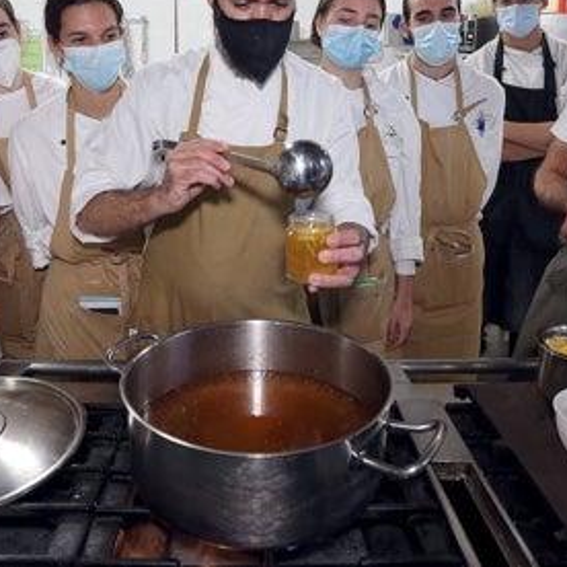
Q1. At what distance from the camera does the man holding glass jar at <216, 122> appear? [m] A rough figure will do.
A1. 1.8 metres

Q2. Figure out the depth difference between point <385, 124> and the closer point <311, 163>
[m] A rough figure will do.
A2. 1.0 metres

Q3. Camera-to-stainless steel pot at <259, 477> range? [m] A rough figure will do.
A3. 0.9 metres

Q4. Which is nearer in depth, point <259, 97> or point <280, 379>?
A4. Point <280, 379>

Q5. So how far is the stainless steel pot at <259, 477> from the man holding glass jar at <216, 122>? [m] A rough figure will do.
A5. 1.0 metres

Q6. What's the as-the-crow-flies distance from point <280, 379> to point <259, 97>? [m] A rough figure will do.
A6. 0.8 metres

